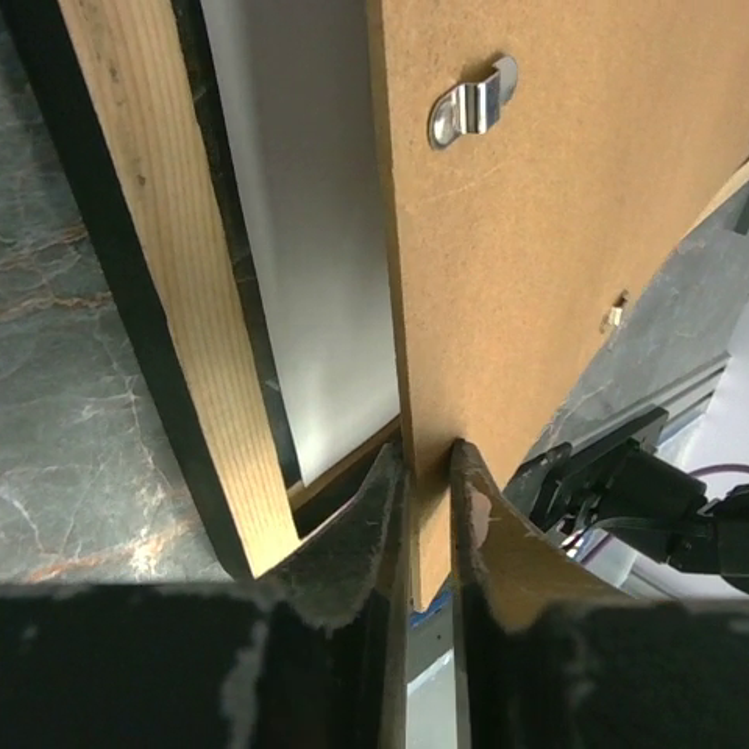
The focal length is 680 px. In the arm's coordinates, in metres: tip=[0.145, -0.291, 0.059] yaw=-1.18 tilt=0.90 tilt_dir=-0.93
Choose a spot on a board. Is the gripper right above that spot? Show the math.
Board: pixel (542, 214)
Where the gripper would land: (431, 460)
Error right in the image ≈ 0.046 m
Error up in the image ≈ 0.040 m
Image right, in the arm's axes = (cos(yaw), sin(yaw)) = (cos(-1.18), sin(-1.18)) = (0.381, -0.925)
Image up, in the arm's axes = (-sin(yaw), cos(yaw)) = (0.925, 0.381)
Move = error right × image right + error up × image up = 0.046 × (0.381, -0.925) + 0.040 × (0.925, 0.381) = (0.055, -0.027) m
Target = tip + move = (0.145, -0.291) + (0.055, -0.027) = (0.200, -0.318) m
Length of the move = √(0.055² + (-0.027)²) = 0.061 m
Lined up (within 0.02 m)? 0.061 ≥ 0.02, so no
